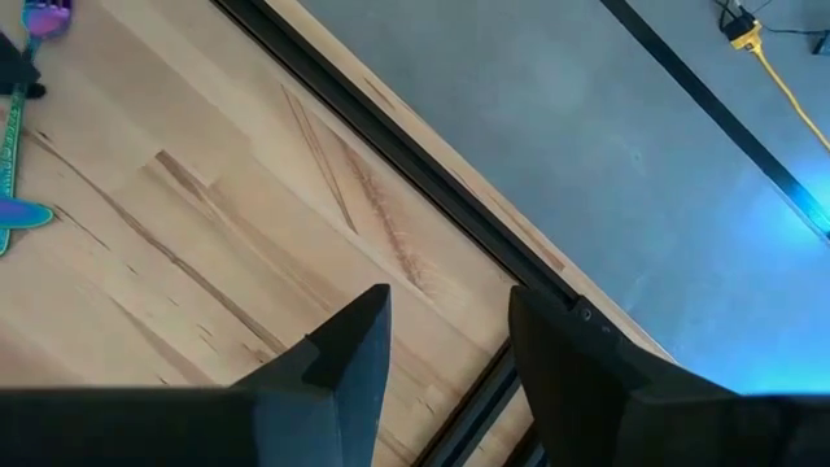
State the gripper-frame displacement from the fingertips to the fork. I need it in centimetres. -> left: 24.4, up: 8.5 and forward: 19.9
